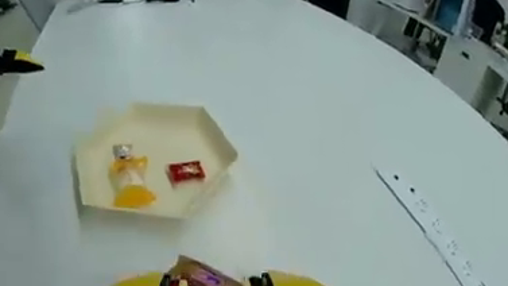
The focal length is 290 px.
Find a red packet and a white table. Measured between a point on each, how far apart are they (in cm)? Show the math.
Red packet: pixel (186, 173), depth ≈ 35.1 cm
White table: pixel (332, 89), depth ≈ 57.1 cm
Gap across the image ≈ 32.6 cm
Depth gap = 57.1 - 35.1 = 22.0 cm
Straight-line distance = √(gap across the image² + depth gap²) = √(32.6² + 22.0²) = 39.3 cm
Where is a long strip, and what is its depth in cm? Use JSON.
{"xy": [433, 224], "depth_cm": 31.9}
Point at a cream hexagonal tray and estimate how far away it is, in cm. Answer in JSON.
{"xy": [183, 132], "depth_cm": 42.4}
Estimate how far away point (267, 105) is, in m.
0.505
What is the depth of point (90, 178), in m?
0.340
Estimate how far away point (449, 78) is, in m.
1.587
